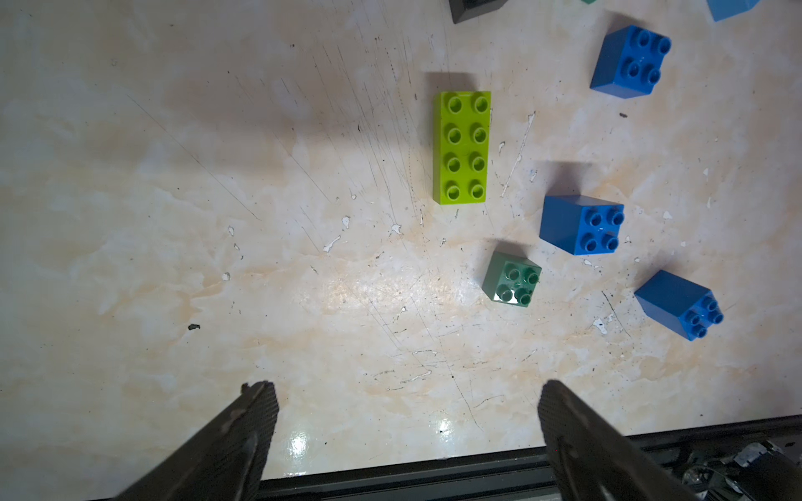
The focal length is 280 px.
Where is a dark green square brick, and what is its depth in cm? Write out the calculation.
Pixel: (513, 274)
Edge pixels: (486, 272), (534, 287)
Size in the image = sqrt((534 - 486)^2 + (287 - 272)^2) = 50 px
True size: about 3.6 cm
Distance from the camera = focal length * true size / size in the image = 280 * 3.6 / 50 = 20.2 cm
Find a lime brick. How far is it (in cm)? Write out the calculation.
Pixel: (460, 108)
Edge pixels: (433, 147), (488, 148)
Size in the image = sqrt((488 - 433)^2 + (148 - 147)^2) = 55 px
True size: about 3.5 cm
Distance from the camera = focal length * true size / size in the image = 280 * 3.5 / 55 = 17.8 cm
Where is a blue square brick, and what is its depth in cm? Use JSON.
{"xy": [580, 223], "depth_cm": 18.2}
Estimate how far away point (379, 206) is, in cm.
19.6
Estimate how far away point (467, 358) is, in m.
0.24
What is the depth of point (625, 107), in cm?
20.6
